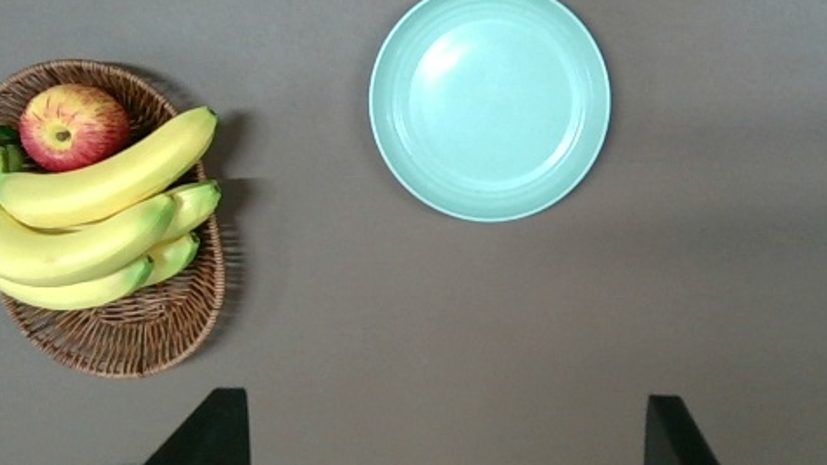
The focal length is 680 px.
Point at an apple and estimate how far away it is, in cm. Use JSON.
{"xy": [73, 126], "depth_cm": 51.6}
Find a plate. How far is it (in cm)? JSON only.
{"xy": [488, 82], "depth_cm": 56.9}
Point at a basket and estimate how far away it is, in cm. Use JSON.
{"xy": [147, 331], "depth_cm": 60.8}
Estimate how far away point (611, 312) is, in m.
0.607
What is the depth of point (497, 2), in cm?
55.1
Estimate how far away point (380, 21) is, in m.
0.569
